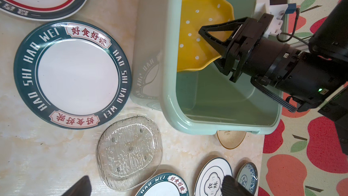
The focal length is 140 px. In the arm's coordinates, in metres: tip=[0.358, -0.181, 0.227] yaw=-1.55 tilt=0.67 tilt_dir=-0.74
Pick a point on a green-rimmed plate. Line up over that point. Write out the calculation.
Green-rimmed plate: pixel (73, 73)
Where the gripper would land: (106, 131)
Gap right in the image ≈ -0.057 m
Gap up in the image ≈ 0.104 m
Image right, in the arm's axes = (cos(yaw), sin(yaw)) = (cos(-1.55), sin(-1.55)) = (0.021, -1.000)
Image up, in the arm's axes = (-sin(yaw), cos(yaw)) = (1.000, 0.021)
Move = gap right × image right + gap up × image up = -0.057 × (0.021, -1.000) + 0.104 × (1.000, 0.021) = (0.103, 0.059) m
Target = tip + move = (0.358, -0.181) + (0.103, 0.059) = (0.461, -0.122) m
Distance to move = √(0.103² + 0.059²) = 0.119 m
Lined up before the move (within 0.02 m)? 0.119 ≥ 0.02, so no
